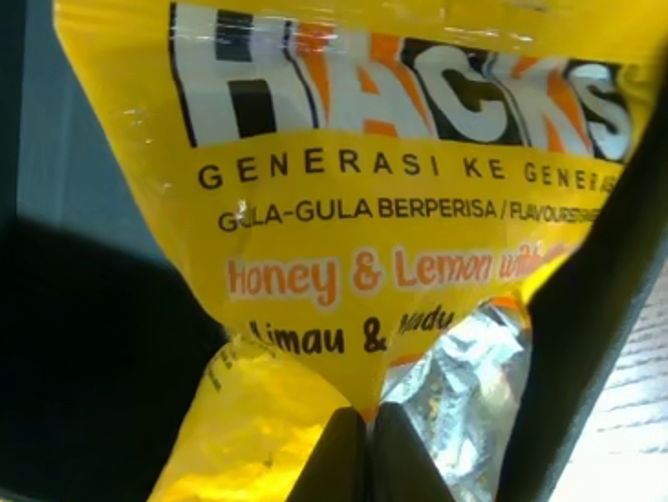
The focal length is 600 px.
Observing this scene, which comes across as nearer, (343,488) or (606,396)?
(343,488)

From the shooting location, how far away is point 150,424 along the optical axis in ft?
0.663

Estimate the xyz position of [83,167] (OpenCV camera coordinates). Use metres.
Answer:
(-0.091, -0.030, 0.219)

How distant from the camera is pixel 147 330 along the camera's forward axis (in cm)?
23.0

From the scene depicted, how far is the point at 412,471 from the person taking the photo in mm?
72

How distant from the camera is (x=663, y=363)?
0.658 feet

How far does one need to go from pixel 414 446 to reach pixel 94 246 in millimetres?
183

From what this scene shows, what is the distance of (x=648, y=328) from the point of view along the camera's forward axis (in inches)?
7.78

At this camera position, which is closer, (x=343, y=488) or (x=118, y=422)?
(x=343, y=488)

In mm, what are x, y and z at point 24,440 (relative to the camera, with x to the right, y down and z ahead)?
(-94, 58, 187)

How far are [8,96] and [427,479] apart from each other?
198mm

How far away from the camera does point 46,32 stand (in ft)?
0.665

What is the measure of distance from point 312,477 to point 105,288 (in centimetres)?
18.3

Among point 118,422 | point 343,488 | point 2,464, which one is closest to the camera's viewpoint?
point 343,488

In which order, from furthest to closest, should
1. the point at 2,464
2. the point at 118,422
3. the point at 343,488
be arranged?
1. the point at 118,422
2. the point at 2,464
3. the point at 343,488

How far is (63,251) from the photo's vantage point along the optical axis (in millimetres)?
233

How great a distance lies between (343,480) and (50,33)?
193 millimetres

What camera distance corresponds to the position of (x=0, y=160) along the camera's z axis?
0.212m

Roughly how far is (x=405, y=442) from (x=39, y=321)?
7.31 inches

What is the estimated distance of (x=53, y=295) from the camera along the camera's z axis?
0.232m

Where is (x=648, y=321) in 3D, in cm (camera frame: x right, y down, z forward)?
(10.7, 2.4, 19.7)
